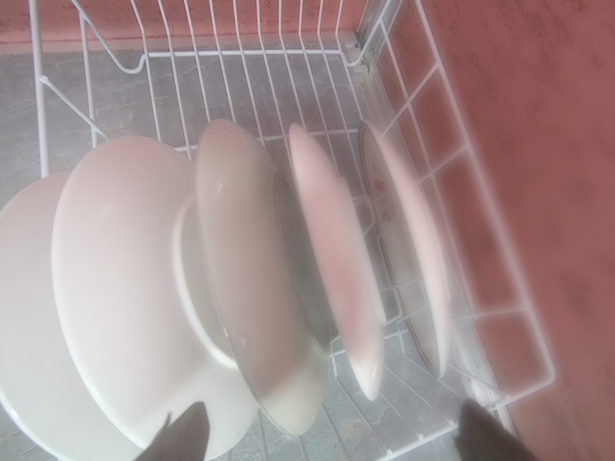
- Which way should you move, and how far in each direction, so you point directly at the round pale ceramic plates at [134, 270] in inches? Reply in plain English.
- Aiming the tool tip at the round pale ceramic plates at [134, 270] without moving forward requires 3.5 inches to the left and 0.8 inches up.
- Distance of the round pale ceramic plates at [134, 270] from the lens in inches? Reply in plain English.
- The round pale ceramic plates at [134, 270] is at a depth of 5.4 inches.
